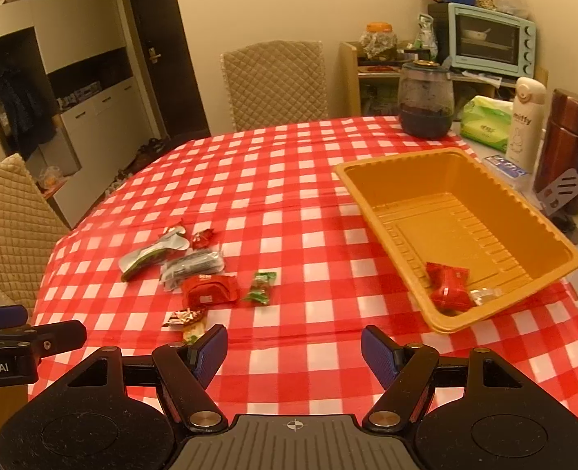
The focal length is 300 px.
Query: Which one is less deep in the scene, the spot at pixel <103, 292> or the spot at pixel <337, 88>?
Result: spot at pixel <103, 292>
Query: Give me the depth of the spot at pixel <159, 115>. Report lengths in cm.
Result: 296
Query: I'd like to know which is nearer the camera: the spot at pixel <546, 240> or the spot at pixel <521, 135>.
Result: spot at pixel <546, 240>
